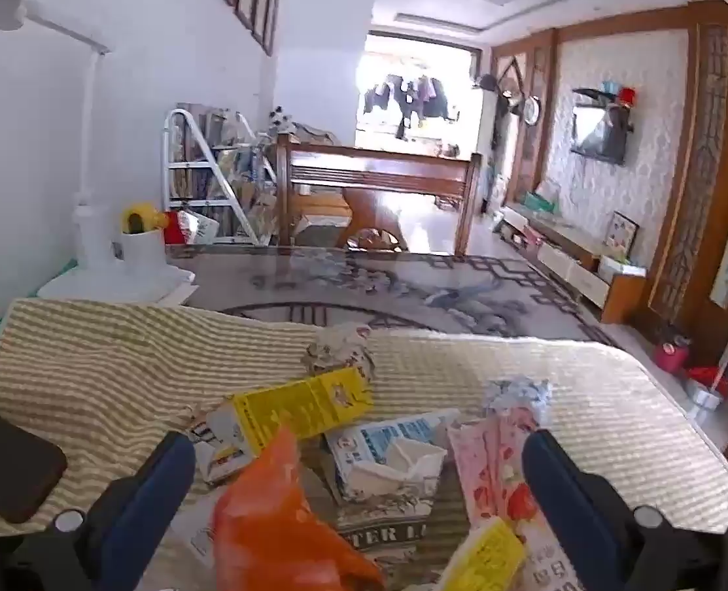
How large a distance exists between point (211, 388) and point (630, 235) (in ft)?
10.360

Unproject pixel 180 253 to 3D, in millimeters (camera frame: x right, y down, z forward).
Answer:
(-306, -73, 622)

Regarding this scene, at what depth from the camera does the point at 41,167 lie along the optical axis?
44.1 cm

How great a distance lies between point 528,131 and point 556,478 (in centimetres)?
474.0

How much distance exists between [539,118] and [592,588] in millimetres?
4629

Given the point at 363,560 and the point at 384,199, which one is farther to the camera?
the point at 384,199

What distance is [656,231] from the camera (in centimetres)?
228.6

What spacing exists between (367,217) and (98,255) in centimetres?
52.0

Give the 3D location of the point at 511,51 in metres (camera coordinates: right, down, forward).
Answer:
(1.820, -3.060, 4.110)

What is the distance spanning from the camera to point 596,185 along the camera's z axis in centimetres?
299.2

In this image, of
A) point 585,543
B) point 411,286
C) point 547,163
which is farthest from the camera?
point 547,163

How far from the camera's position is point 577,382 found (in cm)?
46.4

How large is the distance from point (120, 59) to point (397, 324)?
2.520 feet

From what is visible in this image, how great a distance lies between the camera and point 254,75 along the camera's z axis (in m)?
2.111

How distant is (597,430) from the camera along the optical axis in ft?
1.234

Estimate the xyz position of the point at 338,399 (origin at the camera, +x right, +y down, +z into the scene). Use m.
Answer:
(-0.018, 0.072, 0.273)

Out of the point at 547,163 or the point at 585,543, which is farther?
the point at 547,163

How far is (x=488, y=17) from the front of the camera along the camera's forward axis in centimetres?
334.6

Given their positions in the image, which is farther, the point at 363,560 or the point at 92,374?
the point at 92,374

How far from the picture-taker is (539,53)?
3.684m

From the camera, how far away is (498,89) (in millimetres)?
4696

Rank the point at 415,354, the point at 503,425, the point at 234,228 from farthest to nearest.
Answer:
the point at 234,228, the point at 415,354, the point at 503,425

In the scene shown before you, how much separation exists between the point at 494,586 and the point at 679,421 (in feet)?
1.553
